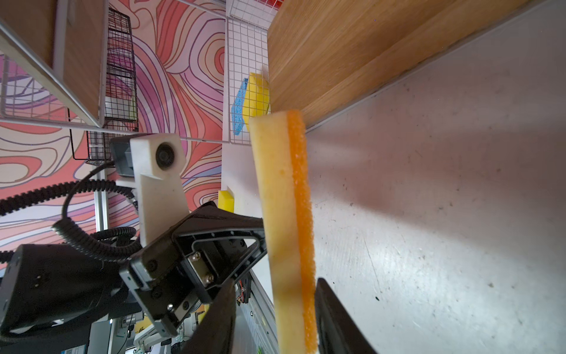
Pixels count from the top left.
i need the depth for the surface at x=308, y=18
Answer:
23.6cm
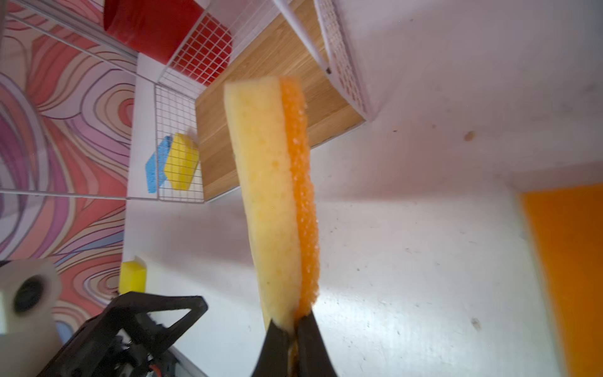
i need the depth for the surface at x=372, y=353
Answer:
20.1cm
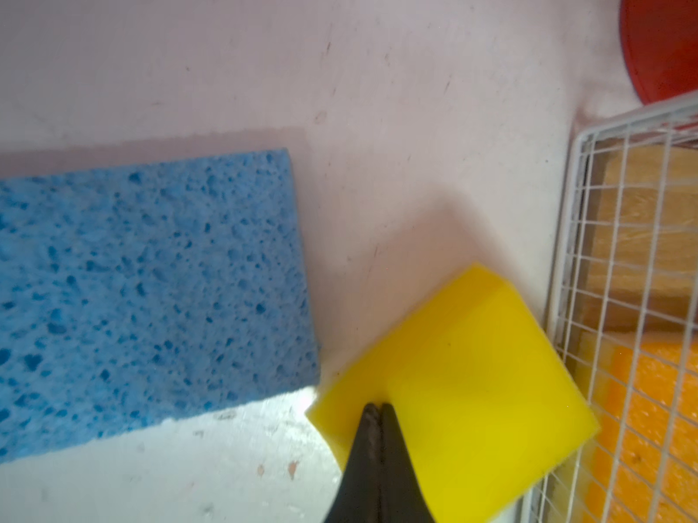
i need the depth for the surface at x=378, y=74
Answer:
10.2cm
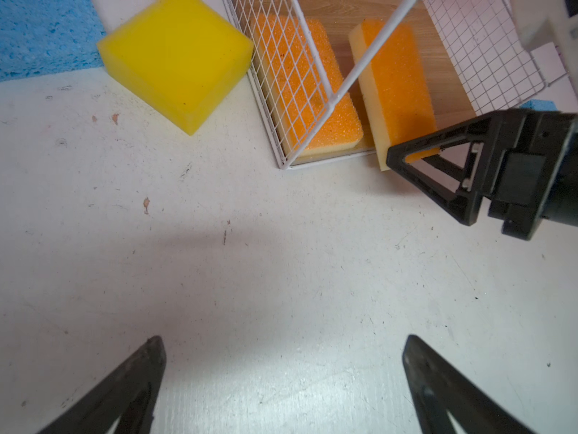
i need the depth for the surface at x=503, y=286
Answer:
28.2cm
